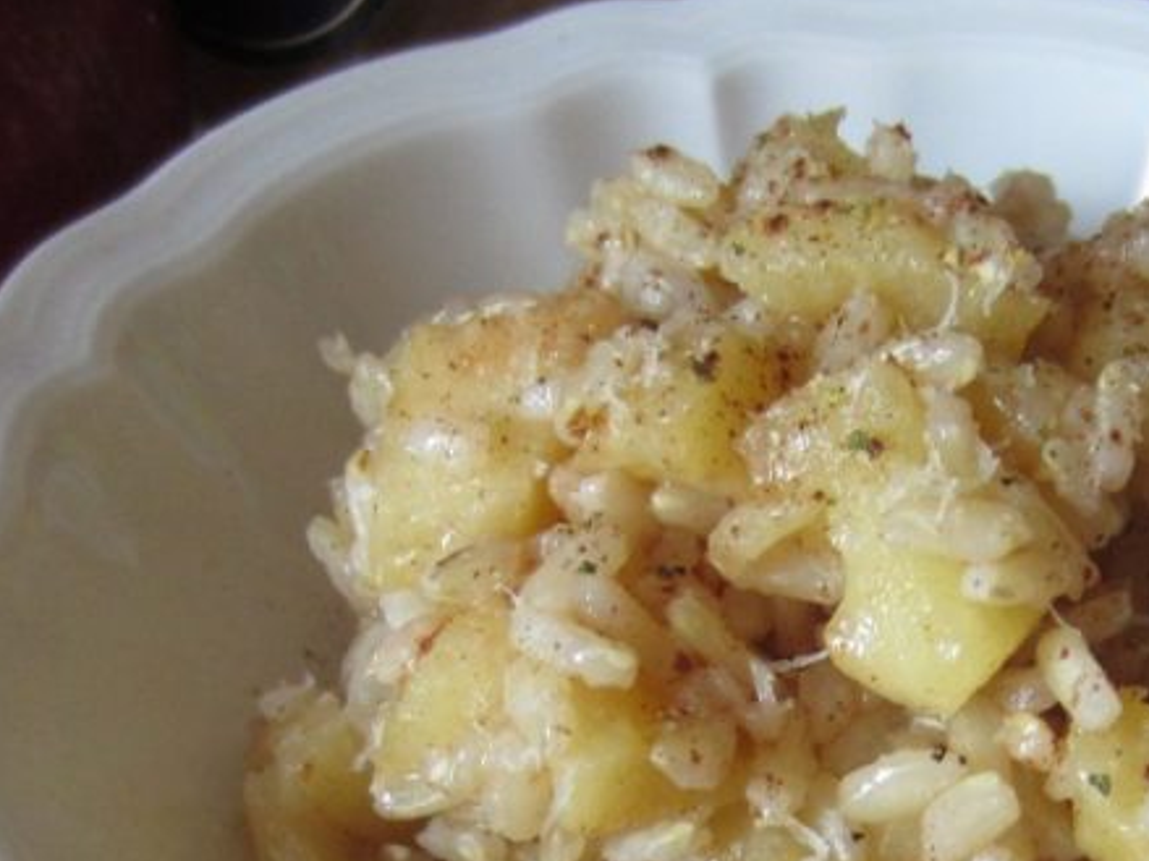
Compute the real length of the diced apple piece at pixel (885, 265).
=> around 26 millimeters
